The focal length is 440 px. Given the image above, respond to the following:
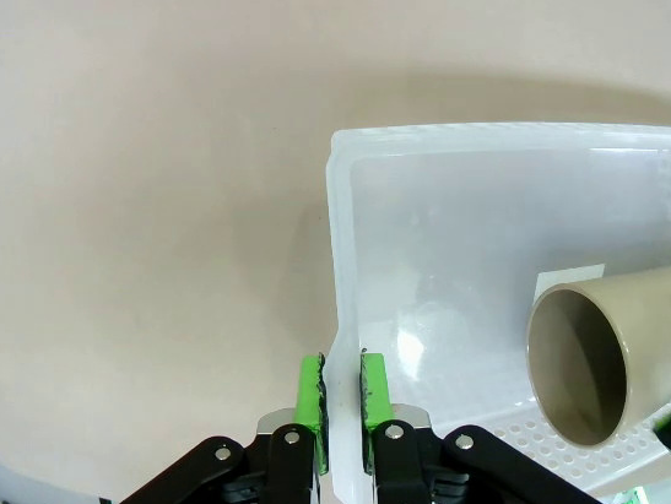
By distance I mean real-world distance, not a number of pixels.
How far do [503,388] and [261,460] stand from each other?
21.3 centimetres

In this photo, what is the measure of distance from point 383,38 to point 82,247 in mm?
197

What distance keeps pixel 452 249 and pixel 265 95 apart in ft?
0.398

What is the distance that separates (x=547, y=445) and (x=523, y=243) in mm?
124

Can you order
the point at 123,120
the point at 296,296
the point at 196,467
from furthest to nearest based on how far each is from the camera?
the point at 296,296, the point at 123,120, the point at 196,467

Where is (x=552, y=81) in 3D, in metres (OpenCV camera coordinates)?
(0.124, -0.097, 0.220)

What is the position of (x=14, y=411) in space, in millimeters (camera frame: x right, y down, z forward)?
(-255, 127, 273)

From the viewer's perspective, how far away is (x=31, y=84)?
0.613 feet

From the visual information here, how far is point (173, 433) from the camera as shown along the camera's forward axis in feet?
0.969

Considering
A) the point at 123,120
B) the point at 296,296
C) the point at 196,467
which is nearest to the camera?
the point at 196,467

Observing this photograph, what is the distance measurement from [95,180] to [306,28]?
134 mm

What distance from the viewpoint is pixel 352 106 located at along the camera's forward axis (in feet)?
0.711

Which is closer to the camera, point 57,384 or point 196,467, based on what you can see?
point 196,467

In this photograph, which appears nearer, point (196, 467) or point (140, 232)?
point (196, 467)

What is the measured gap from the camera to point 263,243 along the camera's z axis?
0.241 m

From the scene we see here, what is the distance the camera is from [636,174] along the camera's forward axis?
0.220 meters

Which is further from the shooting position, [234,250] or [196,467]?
[234,250]

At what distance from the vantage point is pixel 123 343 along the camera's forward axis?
9.93 inches

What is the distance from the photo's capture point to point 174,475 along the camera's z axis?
0.283 ft

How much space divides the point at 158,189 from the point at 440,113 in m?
0.152

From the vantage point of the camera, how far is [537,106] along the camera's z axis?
0.225 metres

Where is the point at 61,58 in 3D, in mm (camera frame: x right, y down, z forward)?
(-141, -101, 185)

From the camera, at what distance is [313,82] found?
0.209 metres
